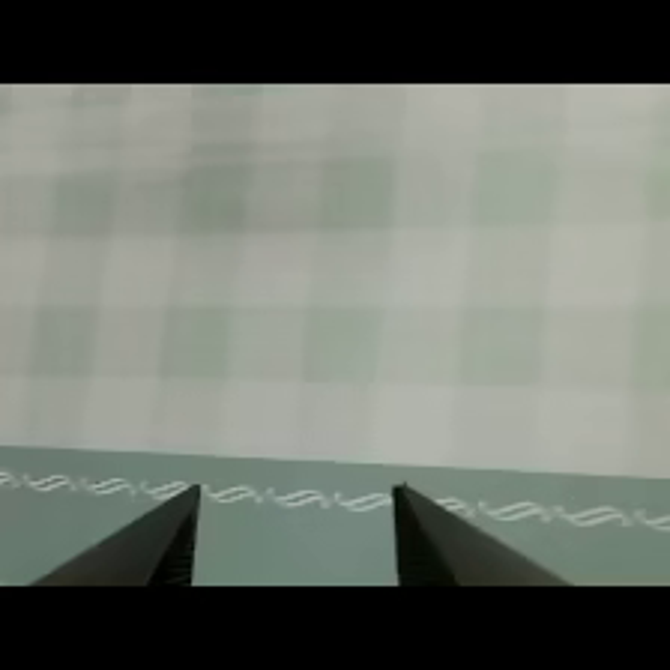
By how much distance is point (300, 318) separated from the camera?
35.9 cm

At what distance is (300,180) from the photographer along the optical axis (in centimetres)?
36.8

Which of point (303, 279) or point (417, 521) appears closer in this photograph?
point (417, 521)

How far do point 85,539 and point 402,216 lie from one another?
23.9 centimetres

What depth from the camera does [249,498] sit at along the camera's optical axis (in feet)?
1.154

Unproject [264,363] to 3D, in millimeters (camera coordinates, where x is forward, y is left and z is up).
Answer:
(360, 14, 5)

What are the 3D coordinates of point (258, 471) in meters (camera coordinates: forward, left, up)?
(0.353, 0.016, -0.050)

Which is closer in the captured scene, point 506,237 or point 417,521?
point 417,521

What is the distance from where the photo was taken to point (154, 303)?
1.243 feet

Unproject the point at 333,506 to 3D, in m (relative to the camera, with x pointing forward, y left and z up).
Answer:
(0.342, -0.021, -0.067)

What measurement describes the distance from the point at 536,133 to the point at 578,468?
0.165 m

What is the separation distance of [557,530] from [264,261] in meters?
0.198

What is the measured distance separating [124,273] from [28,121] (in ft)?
0.391

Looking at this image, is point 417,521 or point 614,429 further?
point 614,429

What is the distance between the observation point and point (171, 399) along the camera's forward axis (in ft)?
1.211

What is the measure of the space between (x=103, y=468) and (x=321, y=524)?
0.124m

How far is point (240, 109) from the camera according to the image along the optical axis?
38.2cm

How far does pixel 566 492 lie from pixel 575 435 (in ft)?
0.088

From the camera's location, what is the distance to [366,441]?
34.3 centimetres

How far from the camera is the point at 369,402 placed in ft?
1.133

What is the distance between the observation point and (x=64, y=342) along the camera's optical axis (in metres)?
0.388
